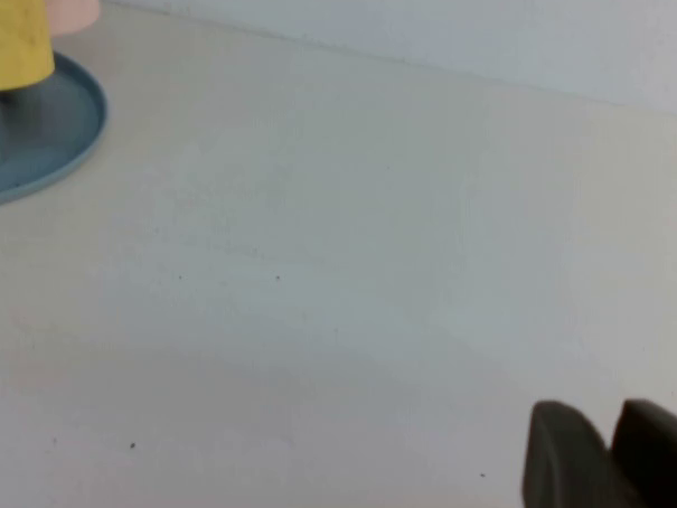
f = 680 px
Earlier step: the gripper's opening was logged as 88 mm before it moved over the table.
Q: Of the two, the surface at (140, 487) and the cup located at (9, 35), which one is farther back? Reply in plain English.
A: It's the cup located at (9, 35).
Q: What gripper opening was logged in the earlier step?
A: The gripper's opening was logged as 88 mm.
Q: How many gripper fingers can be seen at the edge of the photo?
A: Two gripper fingers
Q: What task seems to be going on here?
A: The gripper seems to be working at a tabletop, perhaps to handle the tableware, but the exact task isn't clear.
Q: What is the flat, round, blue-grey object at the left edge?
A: It looks like a plate or a shallow dish.
